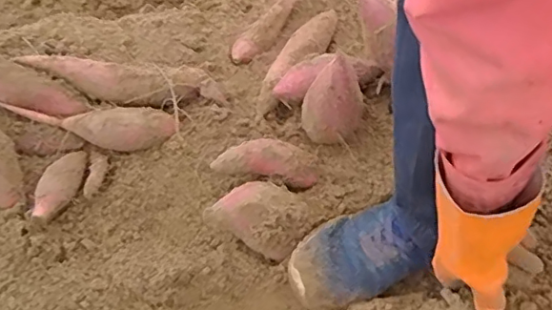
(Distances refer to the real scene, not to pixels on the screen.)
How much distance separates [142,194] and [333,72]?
29.9 cm

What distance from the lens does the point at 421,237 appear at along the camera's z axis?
0.61 meters

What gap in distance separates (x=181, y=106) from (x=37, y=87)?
7.45 inches

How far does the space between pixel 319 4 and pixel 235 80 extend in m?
0.21

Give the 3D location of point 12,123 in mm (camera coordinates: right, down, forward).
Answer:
(-350, -43, 762)

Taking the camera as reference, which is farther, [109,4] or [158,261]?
[109,4]

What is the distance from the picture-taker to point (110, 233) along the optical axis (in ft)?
2.39

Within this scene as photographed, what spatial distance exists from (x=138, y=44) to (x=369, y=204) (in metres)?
0.45

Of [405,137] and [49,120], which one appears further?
[49,120]

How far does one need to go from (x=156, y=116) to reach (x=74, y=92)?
12.4 cm

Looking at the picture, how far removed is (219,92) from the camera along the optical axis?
78.4 cm

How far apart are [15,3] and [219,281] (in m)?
0.77

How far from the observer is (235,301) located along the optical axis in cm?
68.3

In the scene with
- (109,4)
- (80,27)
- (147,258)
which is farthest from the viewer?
(109,4)

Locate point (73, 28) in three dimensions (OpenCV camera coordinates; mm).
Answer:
(-318, -201, 890)

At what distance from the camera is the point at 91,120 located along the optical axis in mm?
749

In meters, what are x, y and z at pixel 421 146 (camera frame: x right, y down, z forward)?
(0.138, -0.008, 0.517)

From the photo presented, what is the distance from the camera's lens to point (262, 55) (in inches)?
33.58

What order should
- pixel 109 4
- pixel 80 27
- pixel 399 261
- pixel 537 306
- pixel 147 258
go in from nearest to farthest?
pixel 537 306 < pixel 399 261 < pixel 147 258 < pixel 80 27 < pixel 109 4

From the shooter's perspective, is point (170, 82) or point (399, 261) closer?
point (399, 261)

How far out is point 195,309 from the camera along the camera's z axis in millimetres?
673

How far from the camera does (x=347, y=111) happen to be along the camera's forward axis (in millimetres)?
699

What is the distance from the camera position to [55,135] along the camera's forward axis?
77.2 cm
